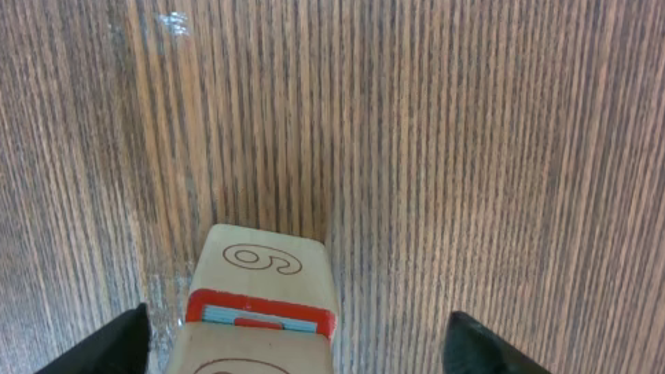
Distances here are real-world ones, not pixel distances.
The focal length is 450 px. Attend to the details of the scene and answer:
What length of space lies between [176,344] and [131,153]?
0.048m

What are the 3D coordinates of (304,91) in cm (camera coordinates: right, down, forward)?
(-0.7, -2.2, 10.2)

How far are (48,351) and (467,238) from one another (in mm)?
118

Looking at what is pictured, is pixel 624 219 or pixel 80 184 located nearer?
pixel 80 184

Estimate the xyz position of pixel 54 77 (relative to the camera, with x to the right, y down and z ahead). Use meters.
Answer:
(-0.062, -0.024, 0.094)

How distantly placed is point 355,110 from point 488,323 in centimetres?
7.3

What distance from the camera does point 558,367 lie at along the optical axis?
0.139 m

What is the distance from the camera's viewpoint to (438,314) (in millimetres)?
127

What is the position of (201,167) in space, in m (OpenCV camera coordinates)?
(-0.032, -0.005, 0.105)

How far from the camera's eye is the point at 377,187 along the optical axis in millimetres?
112

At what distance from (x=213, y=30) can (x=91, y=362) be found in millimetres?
68

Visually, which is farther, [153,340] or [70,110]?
[153,340]

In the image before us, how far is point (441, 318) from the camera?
0.128 metres

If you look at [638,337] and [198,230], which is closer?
[198,230]

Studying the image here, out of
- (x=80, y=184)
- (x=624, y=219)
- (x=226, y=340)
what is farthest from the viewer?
(x=624, y=219)

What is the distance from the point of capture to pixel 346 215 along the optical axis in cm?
11.4

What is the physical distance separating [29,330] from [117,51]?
80 mm

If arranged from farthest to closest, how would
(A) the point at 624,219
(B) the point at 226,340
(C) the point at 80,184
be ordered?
(A) the point at 624,219, (C) the point at 80,184, (B) the point at 226,340

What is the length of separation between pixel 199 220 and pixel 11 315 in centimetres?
5.9

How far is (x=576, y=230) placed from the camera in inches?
4.82

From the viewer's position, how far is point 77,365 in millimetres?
66

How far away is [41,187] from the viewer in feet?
0.335

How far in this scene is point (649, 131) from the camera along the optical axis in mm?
115
